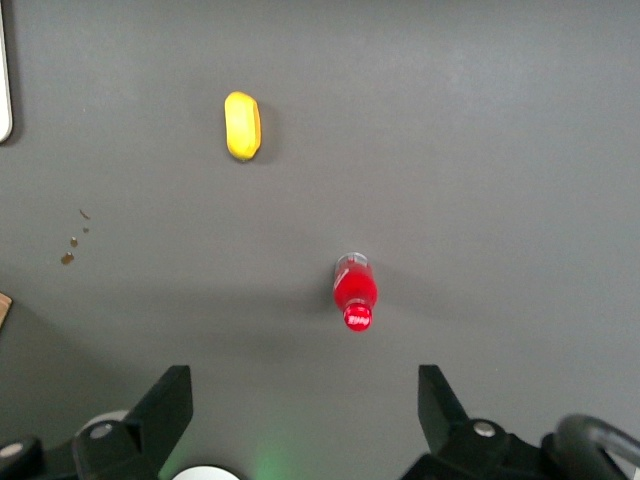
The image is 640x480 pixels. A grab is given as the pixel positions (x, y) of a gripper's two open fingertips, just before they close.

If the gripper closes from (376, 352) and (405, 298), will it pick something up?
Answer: No

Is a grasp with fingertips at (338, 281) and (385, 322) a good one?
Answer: Yes

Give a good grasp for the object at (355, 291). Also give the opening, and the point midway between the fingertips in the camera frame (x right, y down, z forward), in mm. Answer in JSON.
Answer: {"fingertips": [[329, 296], [386, 307]], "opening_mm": 61, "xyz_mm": [34, 64, 399]}

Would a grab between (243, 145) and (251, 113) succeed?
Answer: No

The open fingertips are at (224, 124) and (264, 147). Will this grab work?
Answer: Yes

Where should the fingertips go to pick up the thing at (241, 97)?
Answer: [[224, 128], [267, 127]]

